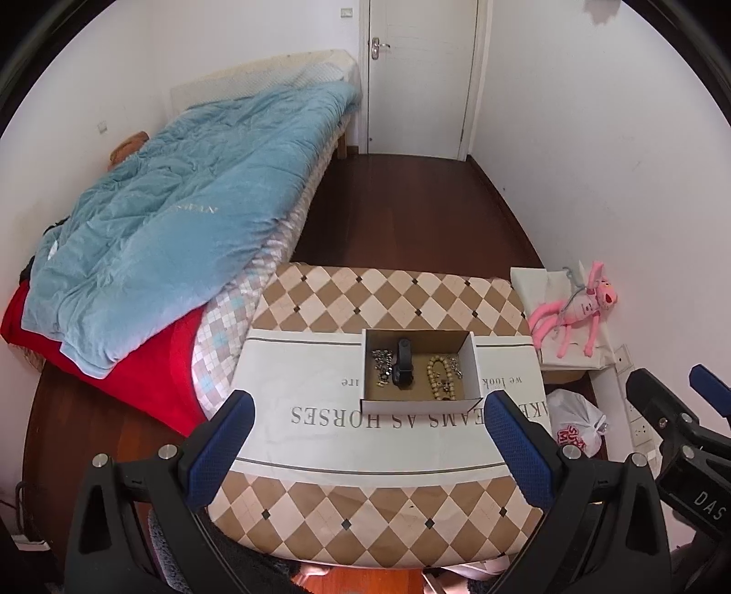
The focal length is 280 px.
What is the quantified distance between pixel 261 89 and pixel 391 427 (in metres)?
2.25

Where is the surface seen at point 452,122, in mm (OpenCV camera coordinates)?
(698, -1529, 1838)

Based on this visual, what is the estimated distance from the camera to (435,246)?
4.488ft

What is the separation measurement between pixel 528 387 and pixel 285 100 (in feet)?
6.09

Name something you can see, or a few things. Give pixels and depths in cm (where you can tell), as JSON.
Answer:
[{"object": "open white cardboard box", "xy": [418, 405], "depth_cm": 38.1}, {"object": "beige beaded bracelet", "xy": [439, 379]}, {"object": "white printed cloth", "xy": [297, 366], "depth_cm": 47.5}, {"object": "black wristband", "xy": [405, 368], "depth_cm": 42.5}, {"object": "silver chain", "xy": [382, 366]}]

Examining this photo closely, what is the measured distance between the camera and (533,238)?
4.171ft

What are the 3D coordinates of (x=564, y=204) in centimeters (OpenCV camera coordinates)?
(87.6, -47.0, 94.8)

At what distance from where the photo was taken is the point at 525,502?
12.53 inches

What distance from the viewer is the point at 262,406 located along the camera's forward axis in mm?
426

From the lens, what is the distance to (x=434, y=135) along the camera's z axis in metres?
1.95

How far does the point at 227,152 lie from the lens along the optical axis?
0.87 metres

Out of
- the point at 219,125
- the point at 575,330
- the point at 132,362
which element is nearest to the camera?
the point at 132,362

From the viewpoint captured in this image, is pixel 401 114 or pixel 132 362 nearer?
pixel 132 362

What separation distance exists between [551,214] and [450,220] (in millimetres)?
599

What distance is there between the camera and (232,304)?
1.715 ft

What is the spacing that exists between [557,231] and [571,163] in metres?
0.33

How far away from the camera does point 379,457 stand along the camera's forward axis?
1.252 feet

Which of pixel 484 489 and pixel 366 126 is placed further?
pixel 366 126
